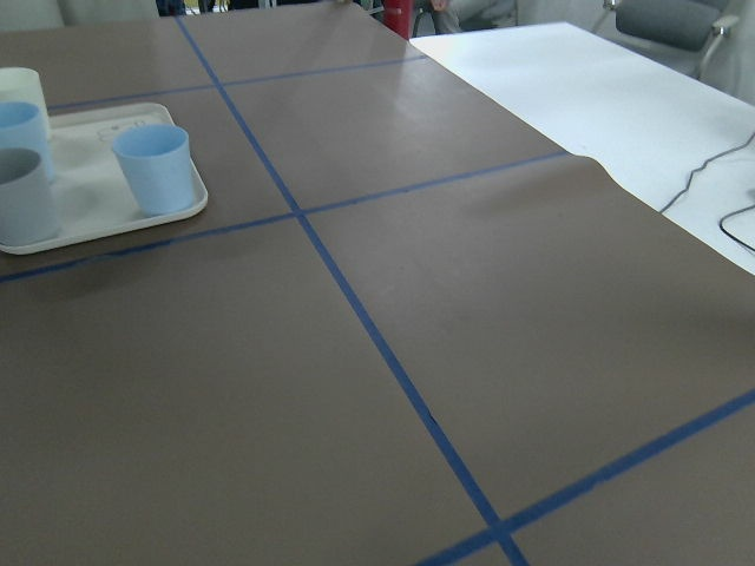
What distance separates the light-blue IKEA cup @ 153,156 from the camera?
0.603 meters.
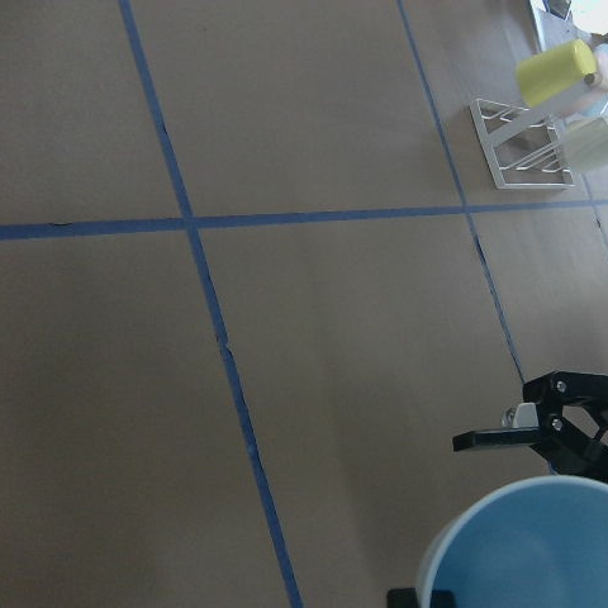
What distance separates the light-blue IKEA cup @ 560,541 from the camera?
0.222 meters.
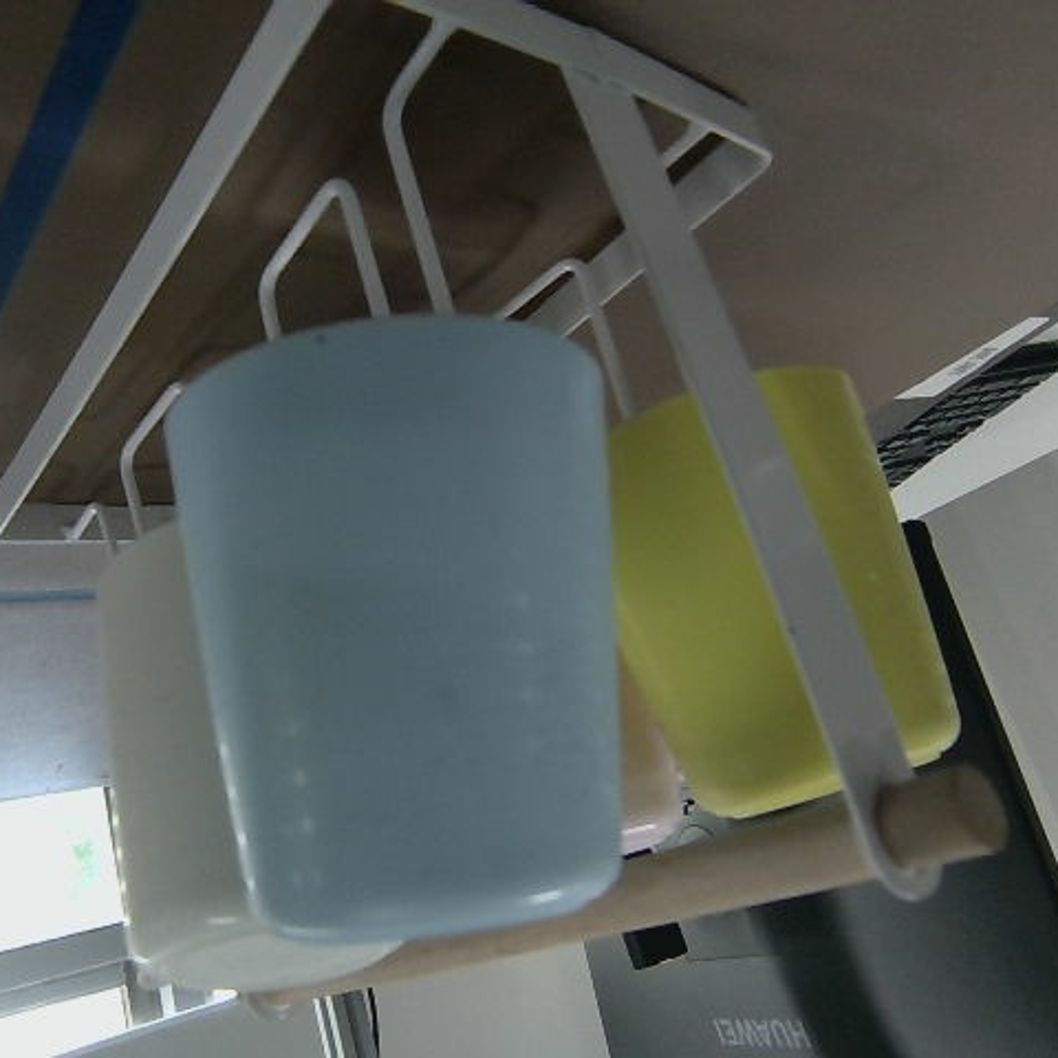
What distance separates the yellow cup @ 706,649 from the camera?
0.213 meters.
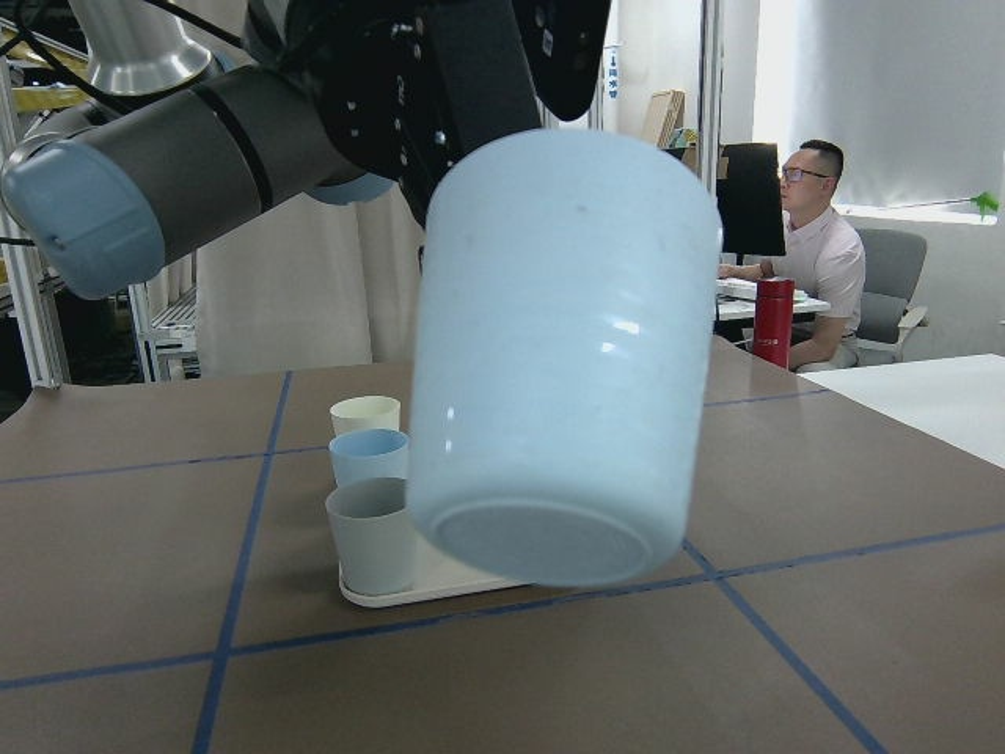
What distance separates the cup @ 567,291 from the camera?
0.175 meters.
